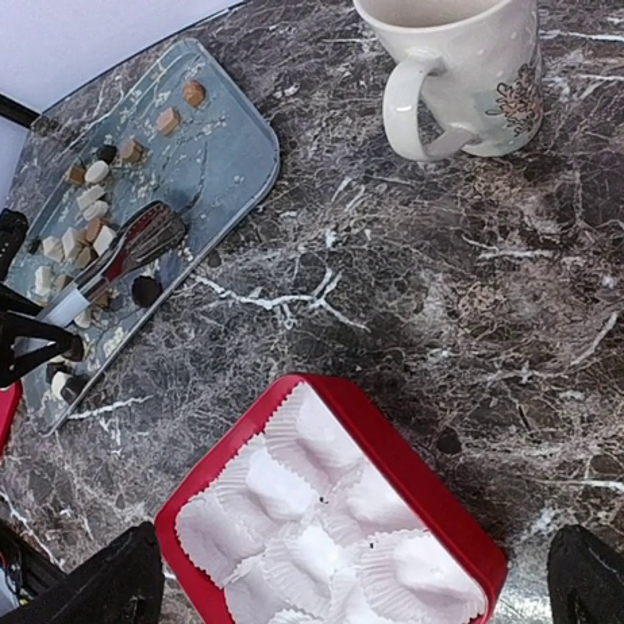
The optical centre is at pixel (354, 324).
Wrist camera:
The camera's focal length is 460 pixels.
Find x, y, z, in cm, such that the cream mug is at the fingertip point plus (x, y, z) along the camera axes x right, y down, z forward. (5.3, -17.8, 9.4)
